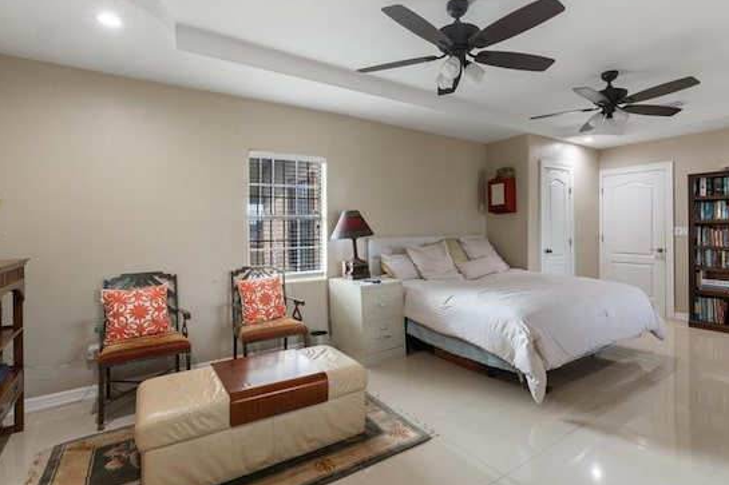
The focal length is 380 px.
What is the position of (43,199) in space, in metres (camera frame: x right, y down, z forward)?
(-2.29, -0.31, 2.79)

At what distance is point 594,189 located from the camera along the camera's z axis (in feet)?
18.6

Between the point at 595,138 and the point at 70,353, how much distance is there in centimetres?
627

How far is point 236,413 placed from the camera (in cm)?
193

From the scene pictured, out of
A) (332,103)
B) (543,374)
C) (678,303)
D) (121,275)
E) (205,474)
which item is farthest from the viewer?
(678,303)

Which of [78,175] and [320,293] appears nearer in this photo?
[78,175]

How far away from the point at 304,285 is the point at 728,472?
3257mm

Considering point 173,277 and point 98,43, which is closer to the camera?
point 98,43

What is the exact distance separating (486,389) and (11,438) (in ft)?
10.3

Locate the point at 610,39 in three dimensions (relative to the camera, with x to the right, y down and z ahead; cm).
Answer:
(182, -150, 263)

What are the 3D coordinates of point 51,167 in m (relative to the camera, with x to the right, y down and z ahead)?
(-2.26, -0.55, 2.81)

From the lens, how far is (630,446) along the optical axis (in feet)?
7.03

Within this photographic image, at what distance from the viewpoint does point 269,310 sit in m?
3.34

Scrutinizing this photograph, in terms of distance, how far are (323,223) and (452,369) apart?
6.37 feet

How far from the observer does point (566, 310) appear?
2799 millimetres

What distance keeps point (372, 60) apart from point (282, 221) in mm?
1783

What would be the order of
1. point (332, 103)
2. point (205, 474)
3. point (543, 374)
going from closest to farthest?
point (205, 474), point (543, 374), point (332, 103)

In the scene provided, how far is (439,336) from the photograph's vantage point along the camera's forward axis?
340 cm

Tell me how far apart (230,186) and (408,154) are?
2179 millimetres

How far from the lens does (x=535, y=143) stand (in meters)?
4.87

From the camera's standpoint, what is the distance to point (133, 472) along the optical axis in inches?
81.7

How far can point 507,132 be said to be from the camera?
4717mm

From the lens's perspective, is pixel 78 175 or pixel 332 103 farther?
pixel 332 103
